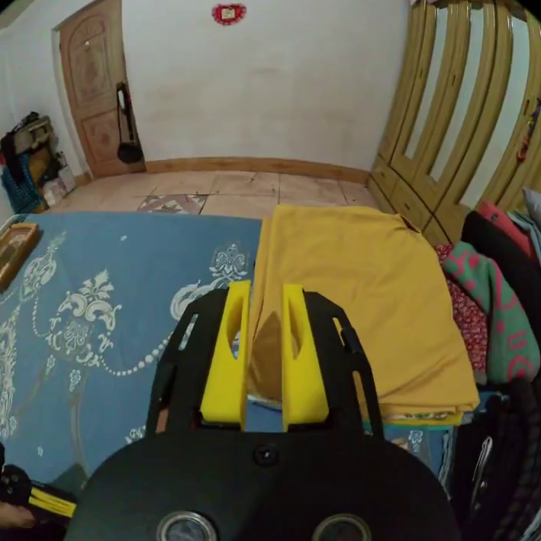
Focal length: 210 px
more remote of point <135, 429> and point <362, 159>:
point <362, 159>
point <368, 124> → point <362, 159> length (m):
0.48
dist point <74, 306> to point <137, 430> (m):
0.49
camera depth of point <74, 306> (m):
0.55
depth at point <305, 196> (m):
2.40
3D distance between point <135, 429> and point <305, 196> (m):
2.50
